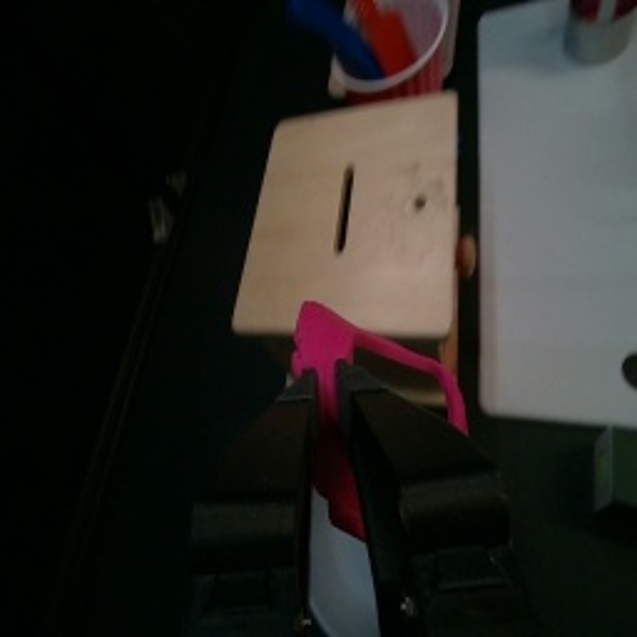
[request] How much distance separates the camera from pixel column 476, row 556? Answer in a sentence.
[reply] The distance from the camera to pixel column 476, row 556 is 2.8 inches.
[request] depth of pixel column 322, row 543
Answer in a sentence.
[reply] The depth of pixel column 322, row 543 is 12.1 inches.
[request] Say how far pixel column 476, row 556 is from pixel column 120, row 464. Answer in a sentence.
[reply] The estimated distance from pixel column 120, row 464 to pixel column 476, row 556 is 16.6 inches.
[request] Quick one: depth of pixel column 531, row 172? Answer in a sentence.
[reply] Pixel column 531, row 172 lies at roughly 14.0 inches from the camera.
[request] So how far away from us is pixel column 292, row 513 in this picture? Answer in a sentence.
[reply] The depth of pixel column 292, row 513 is 2.8 inches.
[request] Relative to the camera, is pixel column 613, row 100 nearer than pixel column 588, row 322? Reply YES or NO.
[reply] NO
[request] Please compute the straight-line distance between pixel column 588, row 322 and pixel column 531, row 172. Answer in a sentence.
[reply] From pixel column 588, row 322 to pixel column 531, row 172 it is 4.7 inches.
